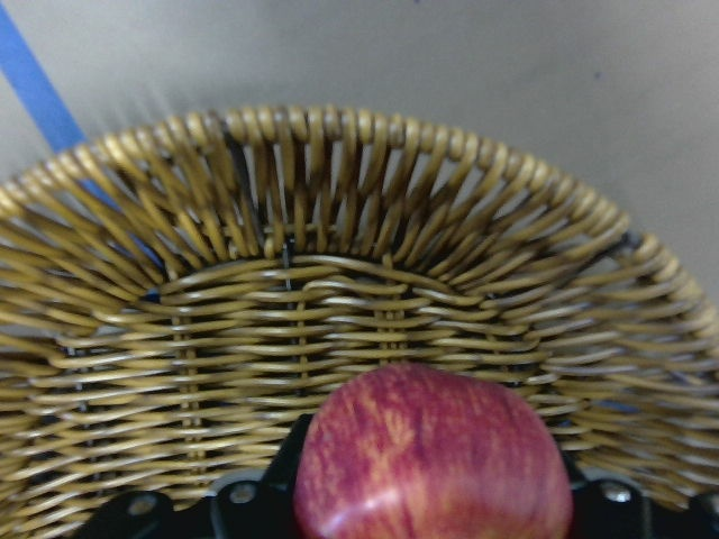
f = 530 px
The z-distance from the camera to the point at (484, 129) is 161 millimeters.
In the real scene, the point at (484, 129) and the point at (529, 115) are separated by 14 millimeters, point to point.
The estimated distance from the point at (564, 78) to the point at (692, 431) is 115 millimeters.
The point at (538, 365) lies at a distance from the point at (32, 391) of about 163 millimeters.
